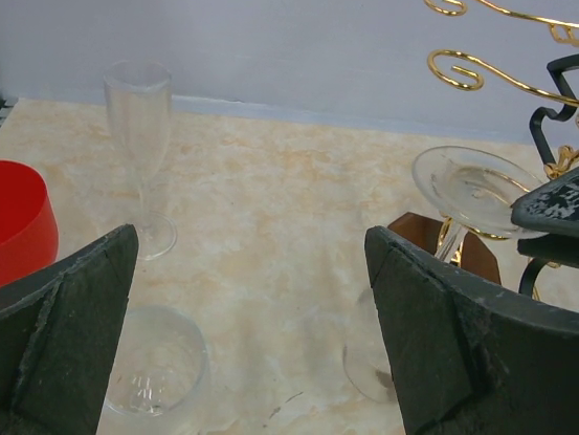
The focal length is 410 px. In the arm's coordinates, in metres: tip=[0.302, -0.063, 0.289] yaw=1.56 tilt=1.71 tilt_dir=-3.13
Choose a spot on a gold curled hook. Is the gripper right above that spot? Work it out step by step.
Gold curled hook: pixel (449, 13)
Going straight down, the gripper lands: below the image
Offset right in the image: about 0.175 m
Offset up in the image: about 0.275 m
Image right, in the arm's axes = (cos(yaw), sin(yaw)) = (cos(1.56), sin(1.56)) = (0.011, 1.000)
Image up, in the arm's axes = (-sin(yaw), cos(yaw)) = (-1.000, 0.011)
Move = offset right * image right + offset up * image up = 0.175 * (0.011, 1.000) + 0.275 * (-1.000, 0.011) = (-0.273, 0.178) m
Target = tip + move = (0.302, -0.063) + (-0.273, 0.178) = (0.029, 0.115) m
Distance to move = sqrt((-0.273)^2 + 0.178^2) = 0.326 m
Lined up (within 0.02 m)? 0.326 >= 0.02, so no
